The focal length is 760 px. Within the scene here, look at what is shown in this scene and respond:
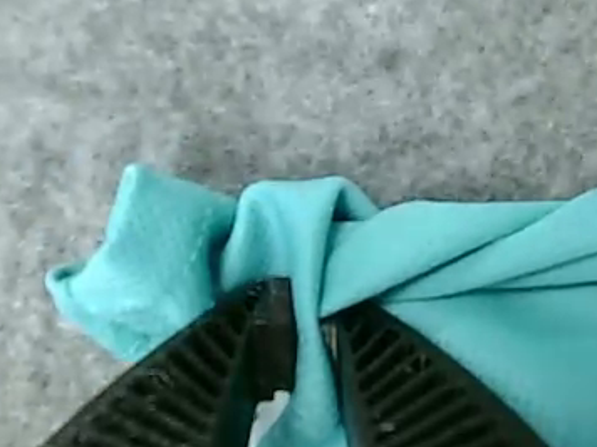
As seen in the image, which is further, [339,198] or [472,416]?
[339,198]

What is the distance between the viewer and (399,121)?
12.1 centimetres

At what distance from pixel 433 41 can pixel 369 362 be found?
51 millimetres

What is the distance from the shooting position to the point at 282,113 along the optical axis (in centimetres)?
12.2

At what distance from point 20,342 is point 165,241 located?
0.034m

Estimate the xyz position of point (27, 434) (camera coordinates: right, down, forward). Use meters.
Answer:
(-0.047, 0.036, 0.137)

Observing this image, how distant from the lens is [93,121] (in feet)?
0.407

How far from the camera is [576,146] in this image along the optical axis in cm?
12.1

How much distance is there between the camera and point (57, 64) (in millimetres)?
122

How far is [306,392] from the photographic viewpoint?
0.403 feet

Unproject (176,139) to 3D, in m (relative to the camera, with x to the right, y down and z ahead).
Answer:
(-0.020, -0.014, 0.124)

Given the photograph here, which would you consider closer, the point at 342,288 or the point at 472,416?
the point at 472,416

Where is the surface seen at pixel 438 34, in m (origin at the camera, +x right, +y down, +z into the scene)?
(0.022, -0.030, 0.119)

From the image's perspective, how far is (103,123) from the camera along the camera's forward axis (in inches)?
4.88

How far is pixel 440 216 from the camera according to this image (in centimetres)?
11.5

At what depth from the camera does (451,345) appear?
0.397 feet

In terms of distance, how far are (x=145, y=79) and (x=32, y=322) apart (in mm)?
46

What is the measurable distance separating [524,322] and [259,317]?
1.65 inches

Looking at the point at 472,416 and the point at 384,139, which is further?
the point at 384,139

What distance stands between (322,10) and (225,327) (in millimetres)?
51

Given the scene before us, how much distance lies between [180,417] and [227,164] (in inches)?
1.70
